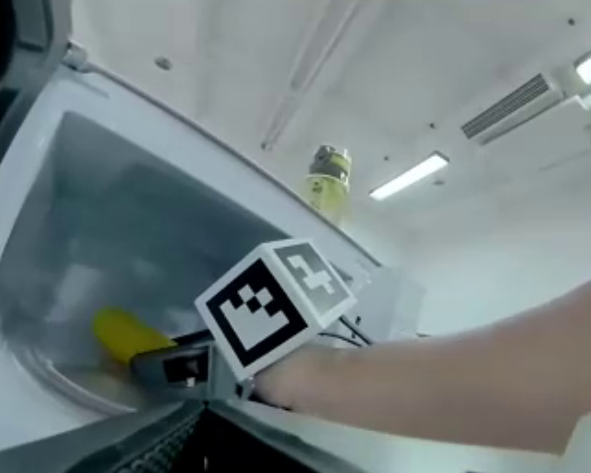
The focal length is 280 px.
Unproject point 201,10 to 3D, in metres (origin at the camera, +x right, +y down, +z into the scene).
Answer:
(-0.726, -2.229, 2.243)

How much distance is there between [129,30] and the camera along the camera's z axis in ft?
8.210

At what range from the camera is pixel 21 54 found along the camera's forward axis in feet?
0.210

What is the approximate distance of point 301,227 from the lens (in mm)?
237

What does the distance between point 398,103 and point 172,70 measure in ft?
8.809

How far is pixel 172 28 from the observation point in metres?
2.508

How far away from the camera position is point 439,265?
4088 mm

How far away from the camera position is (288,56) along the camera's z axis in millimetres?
2787

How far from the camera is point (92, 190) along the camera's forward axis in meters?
0.183

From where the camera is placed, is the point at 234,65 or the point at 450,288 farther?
the point at 450,288

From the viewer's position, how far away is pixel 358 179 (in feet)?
14.454

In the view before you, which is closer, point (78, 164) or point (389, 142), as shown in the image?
point (78, 164)

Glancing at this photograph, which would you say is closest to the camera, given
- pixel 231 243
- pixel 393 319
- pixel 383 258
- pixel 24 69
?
pixel 24 69

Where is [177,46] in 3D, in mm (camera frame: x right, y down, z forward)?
(-1188, -2248, 2736)

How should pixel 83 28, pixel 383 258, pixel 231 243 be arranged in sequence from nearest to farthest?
pixel 231 243, pixel 83 28, pixel 383 258

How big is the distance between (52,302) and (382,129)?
3623 millimetres

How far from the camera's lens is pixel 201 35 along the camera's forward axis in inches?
101.06

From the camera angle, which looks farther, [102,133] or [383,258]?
[383,258]

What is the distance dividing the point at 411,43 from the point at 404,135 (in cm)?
116.2

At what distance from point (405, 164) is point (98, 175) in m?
4.005

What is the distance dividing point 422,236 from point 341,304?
191.46 inches

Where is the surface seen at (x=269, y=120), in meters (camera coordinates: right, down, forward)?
(-0.278, -1.516, 3.589)

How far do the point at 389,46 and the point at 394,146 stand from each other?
132.4 cm
